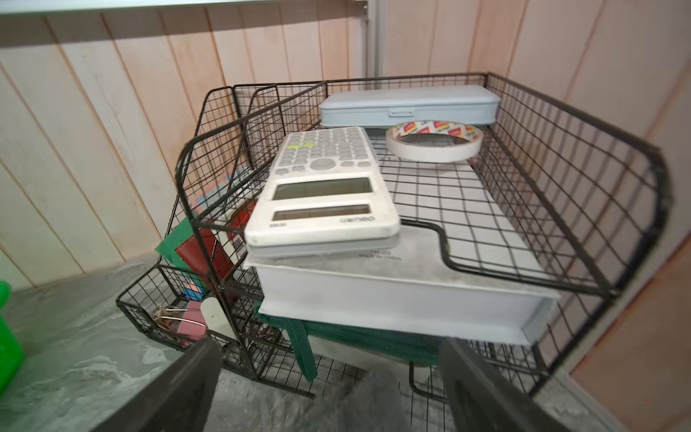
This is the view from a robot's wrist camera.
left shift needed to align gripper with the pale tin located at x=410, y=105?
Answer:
no
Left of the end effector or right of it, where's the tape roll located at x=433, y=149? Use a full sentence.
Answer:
Relative to the gripper, the tape roll located at x=433, y=149 is on the right.
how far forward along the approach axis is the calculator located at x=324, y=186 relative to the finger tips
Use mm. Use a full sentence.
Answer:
Looking down the gripper's axis, the fingertips are behind the calculator located at x=324, y=186 by 82 mm.
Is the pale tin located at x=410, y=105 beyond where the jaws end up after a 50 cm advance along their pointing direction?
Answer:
no
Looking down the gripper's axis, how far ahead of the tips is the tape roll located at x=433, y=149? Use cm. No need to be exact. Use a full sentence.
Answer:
Counting only the direction the gripper points, the tape roll located at x=433, y=149 is ahead of the jaw tips by 14 cm.
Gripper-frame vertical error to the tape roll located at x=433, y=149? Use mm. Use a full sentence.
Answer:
The TCP, moving up or down in gripper coordinates to center on the tape roll located at x=433, y=149, needs to go 43 mm up.
